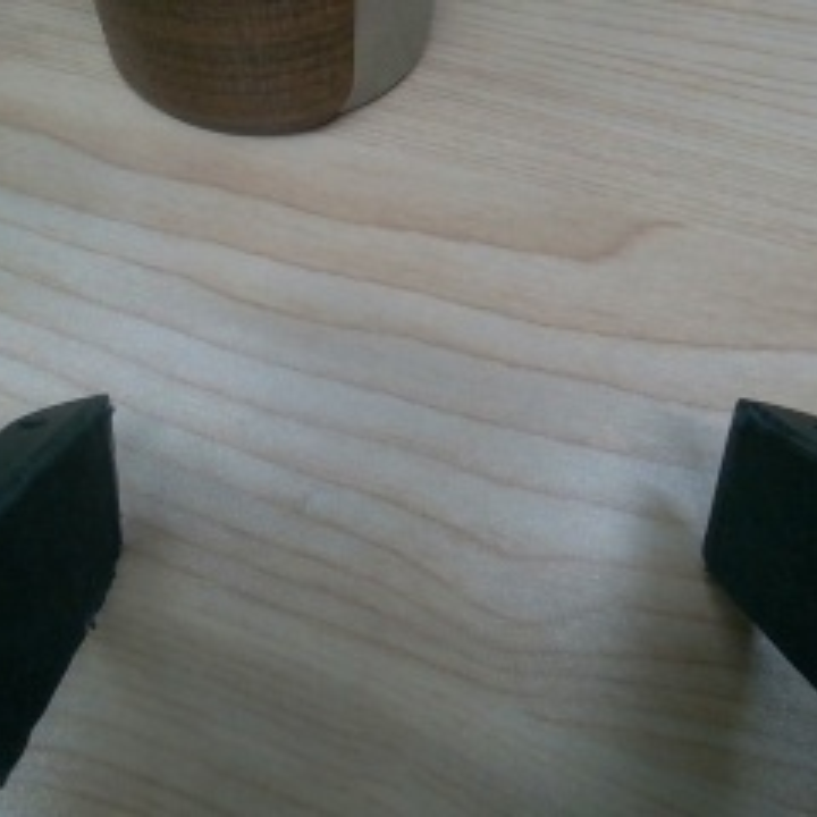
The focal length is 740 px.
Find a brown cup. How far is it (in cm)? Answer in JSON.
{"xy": [257, 66], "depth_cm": 12.3}
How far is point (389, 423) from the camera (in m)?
0.11
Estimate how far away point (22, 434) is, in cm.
7.7
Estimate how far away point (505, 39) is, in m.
0.15
